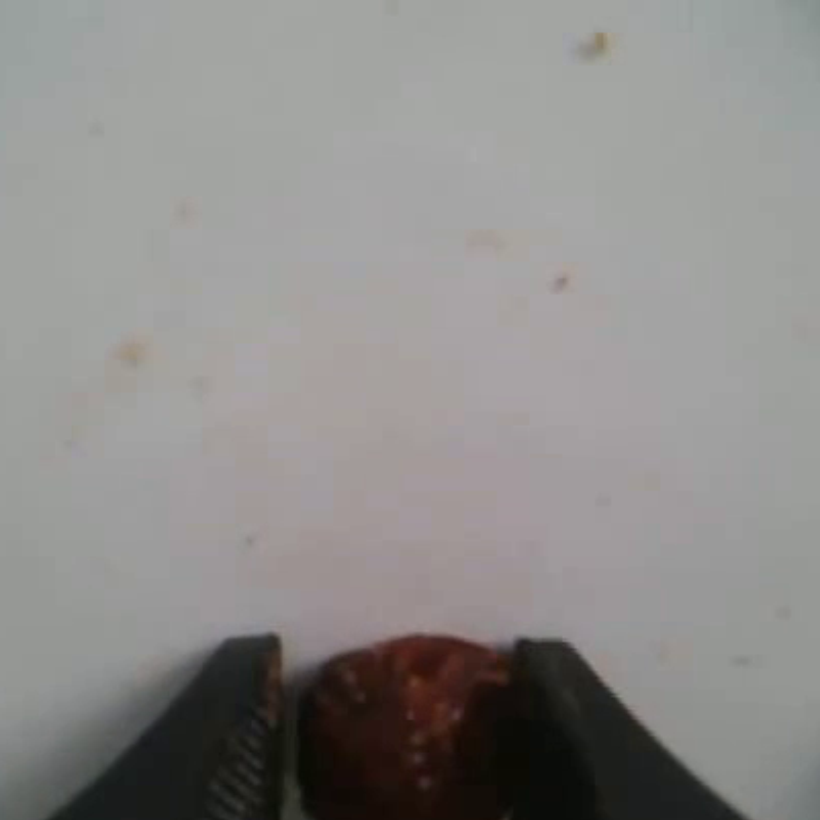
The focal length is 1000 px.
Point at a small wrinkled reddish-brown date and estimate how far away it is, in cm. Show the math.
Location: (403, 751)
Endpoints: (295, 753), (510, 753)
Apparent size = 510 - 295 = 215 px
Real size: about 2.4 cm
Depth = focal length * real size / apparent size = 1000 * 2.4 / 215 = 11.2 cm
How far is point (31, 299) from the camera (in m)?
0.112
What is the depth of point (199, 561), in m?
0.120
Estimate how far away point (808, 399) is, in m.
0.116
